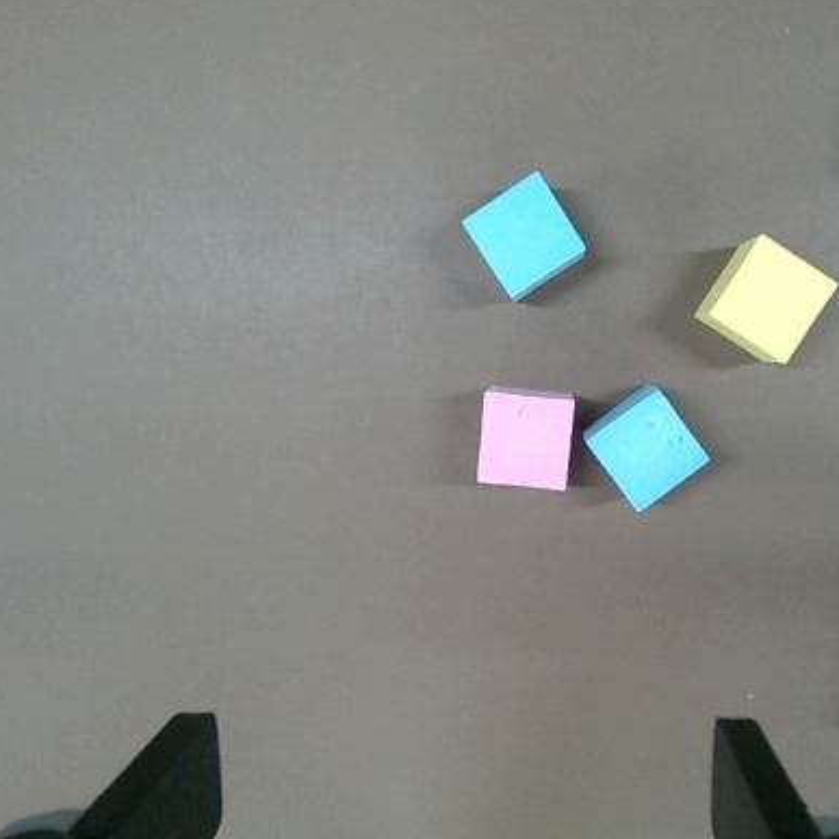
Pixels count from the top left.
<question>To tow the yellow block @ x=768, y=293 toward the nearer side edge of the picture, do you pull it right?</question>
<answer>Yes</answer>
<question>To move the light blue block @ x=523, y=233 onto the spot of the yellow block @ x=768, y=293 by the shortest path, which way does it go in the image, right or left?</question>
<answer>Right</answer>
